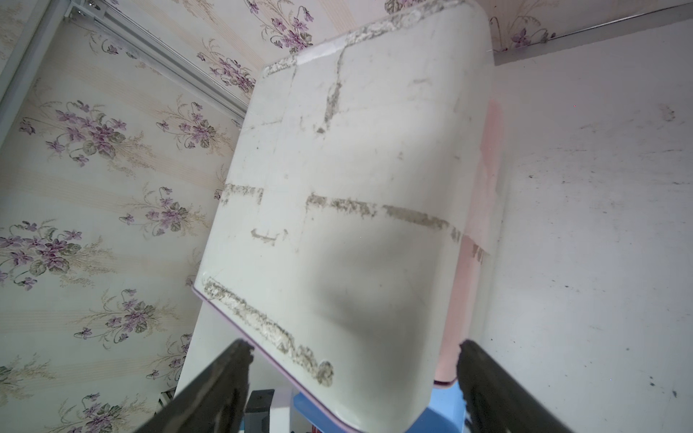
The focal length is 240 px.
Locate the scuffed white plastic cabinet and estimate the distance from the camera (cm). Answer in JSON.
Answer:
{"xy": [337, 168], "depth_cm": 13.3}

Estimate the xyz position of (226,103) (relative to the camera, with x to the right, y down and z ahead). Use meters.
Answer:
(-0.325, -0.280, 0.651)

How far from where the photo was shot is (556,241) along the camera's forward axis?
251mm

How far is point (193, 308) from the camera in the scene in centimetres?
65.7

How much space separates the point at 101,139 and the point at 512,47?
0.759 meters

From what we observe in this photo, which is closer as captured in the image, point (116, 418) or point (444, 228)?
point (444, 228)

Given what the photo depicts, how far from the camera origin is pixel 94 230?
19.80 inches

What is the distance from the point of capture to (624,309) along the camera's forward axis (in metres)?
0.213

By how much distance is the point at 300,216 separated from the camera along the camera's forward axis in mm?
141

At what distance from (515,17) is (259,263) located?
0.412 meters

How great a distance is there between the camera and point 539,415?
0.199ft

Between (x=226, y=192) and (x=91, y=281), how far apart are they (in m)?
0.550

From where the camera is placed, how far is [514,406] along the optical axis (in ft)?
0.210

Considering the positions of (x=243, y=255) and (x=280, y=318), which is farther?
(x=243, y=255)

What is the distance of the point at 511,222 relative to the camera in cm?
27.8

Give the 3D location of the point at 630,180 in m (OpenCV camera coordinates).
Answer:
(0.271, -0.030, 0.232)

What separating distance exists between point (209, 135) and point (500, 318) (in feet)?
2.392

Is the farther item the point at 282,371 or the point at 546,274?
the point at 546,274
